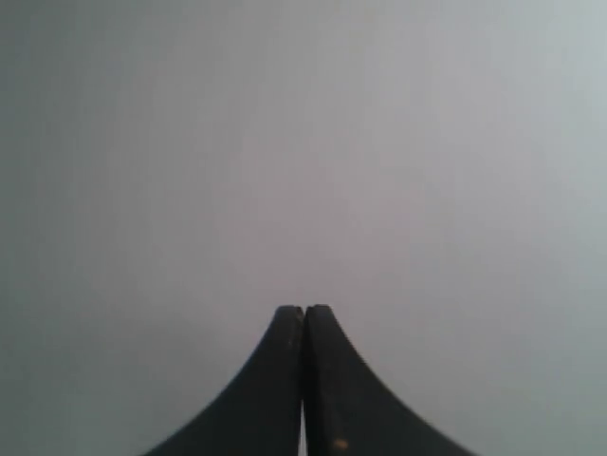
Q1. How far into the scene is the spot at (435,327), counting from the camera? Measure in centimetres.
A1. It's 35.9 centimetres away.

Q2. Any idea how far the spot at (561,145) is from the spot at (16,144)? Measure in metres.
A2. Just about 0.451 metres.

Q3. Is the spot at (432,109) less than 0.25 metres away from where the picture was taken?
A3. No.

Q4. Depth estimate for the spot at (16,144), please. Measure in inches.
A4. About 16.1 inches from the camera.

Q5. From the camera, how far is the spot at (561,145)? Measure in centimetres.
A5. I'd estimate 36.8 centimetres.

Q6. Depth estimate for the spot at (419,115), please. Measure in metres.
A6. The camera is 0.381 metres from the spot at (419,115).

